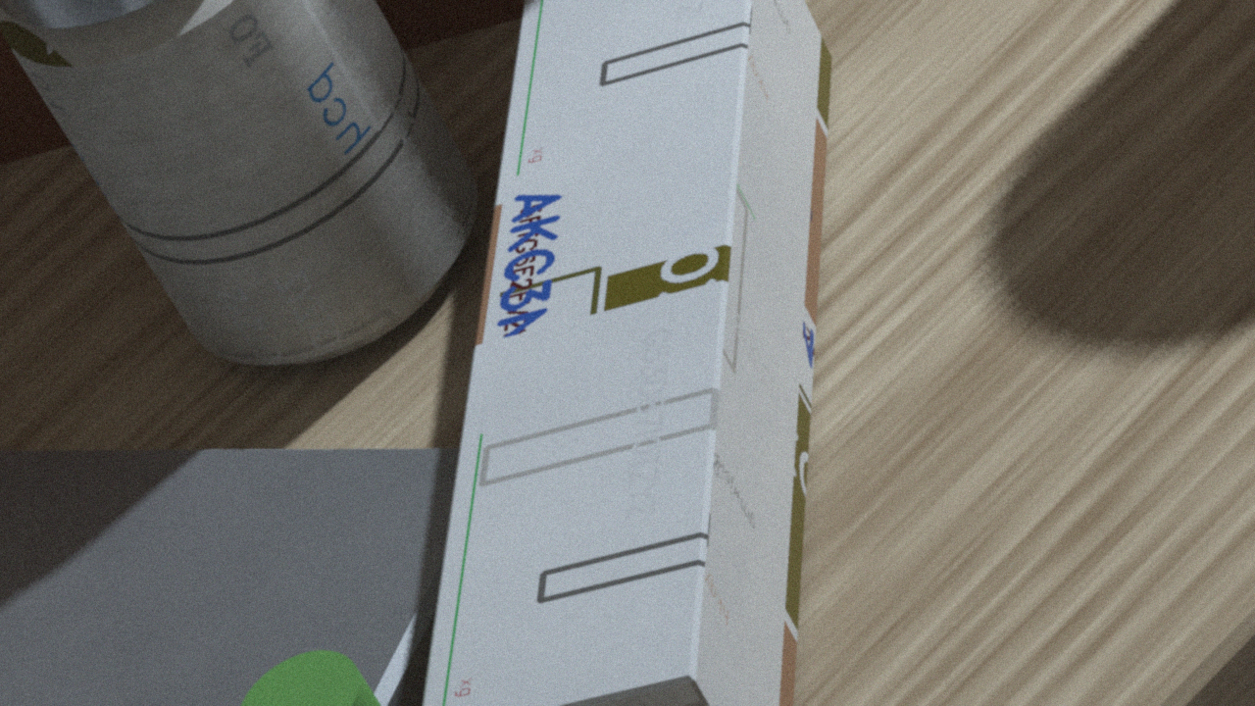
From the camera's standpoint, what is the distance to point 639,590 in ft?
2.21

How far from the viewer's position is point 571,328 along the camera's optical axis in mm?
728

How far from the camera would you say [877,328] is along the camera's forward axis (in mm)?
758

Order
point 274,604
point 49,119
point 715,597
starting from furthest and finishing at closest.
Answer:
1. point 49,119
2. point 274,604
3. point 715,597

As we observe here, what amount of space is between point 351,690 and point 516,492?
0.157 ft

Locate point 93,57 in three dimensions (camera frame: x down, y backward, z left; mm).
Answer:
(-52, -764, 93)

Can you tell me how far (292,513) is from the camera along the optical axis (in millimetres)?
766

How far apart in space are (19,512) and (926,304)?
17.2 centimetres

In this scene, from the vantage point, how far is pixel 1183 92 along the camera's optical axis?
771mm

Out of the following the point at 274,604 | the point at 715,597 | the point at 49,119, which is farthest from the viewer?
the point at 49,119

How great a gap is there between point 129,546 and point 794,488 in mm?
127

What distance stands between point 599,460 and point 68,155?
23.7cm

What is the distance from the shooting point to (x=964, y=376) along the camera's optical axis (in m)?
0.74

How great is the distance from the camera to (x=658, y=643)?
26.11 inches

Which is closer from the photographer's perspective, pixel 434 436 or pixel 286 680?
pixel 286 680

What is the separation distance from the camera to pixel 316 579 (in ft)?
2.46

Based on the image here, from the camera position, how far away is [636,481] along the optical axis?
0.69 metres

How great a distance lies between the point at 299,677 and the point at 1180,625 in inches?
5.41

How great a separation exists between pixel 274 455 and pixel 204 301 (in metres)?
0.04

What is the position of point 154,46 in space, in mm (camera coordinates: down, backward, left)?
(-53, -760, 82)

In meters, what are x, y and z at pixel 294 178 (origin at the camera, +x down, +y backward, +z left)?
(-0.031, -0.783, 0.060)

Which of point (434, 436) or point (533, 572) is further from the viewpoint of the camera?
point (434, 436)
